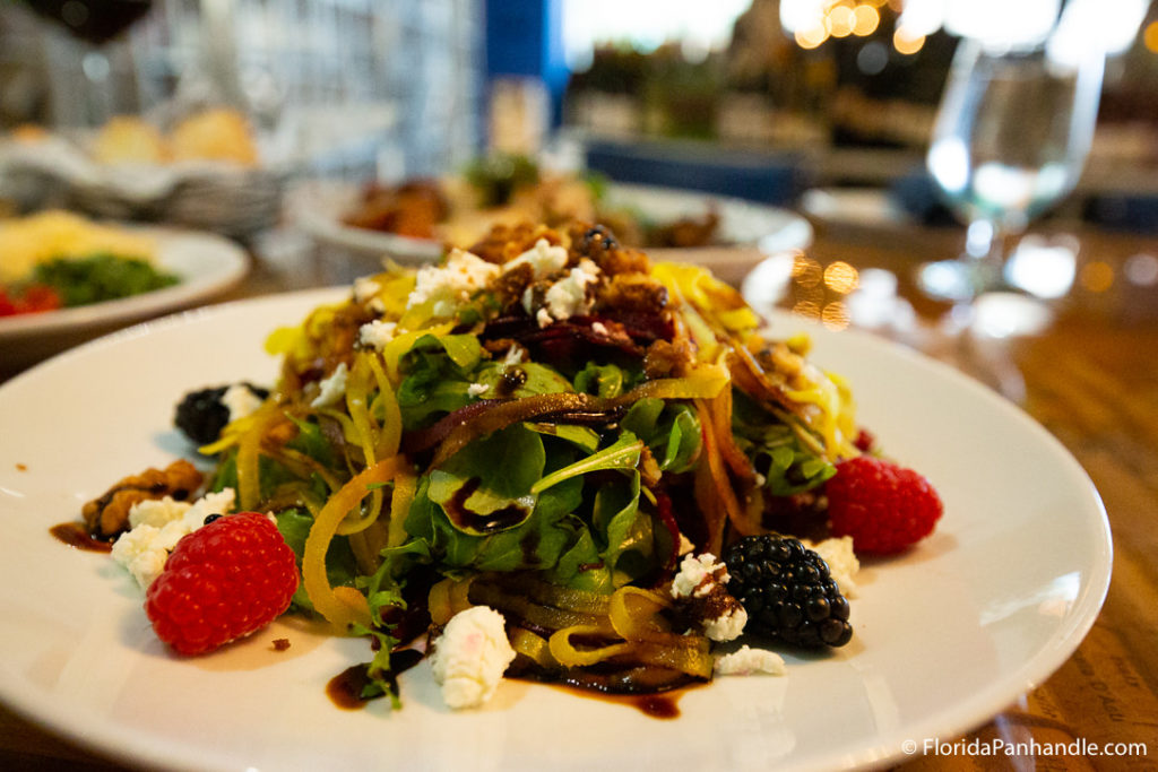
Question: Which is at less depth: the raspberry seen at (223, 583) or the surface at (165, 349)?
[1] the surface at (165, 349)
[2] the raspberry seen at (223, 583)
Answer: [2] the raspberry seen at (223, 583)

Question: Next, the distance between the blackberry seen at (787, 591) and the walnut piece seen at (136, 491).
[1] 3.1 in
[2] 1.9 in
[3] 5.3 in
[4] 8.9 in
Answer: [3] 5.3 in

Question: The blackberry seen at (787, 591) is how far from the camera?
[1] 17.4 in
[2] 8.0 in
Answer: [2] 8.0 in

